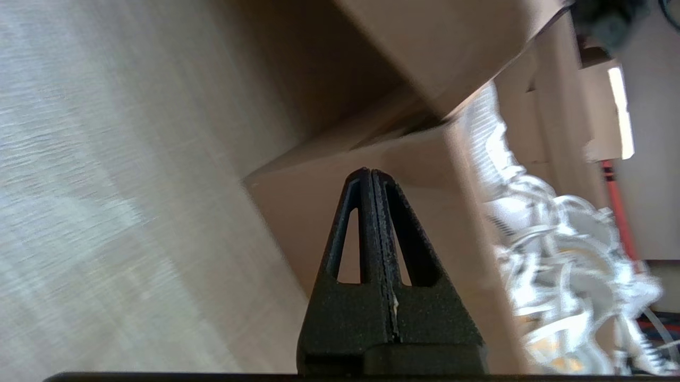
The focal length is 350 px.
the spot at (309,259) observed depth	21.8 cm
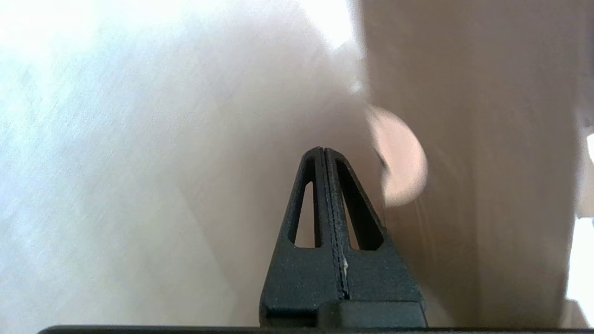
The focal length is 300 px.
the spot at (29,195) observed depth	18.9 cm
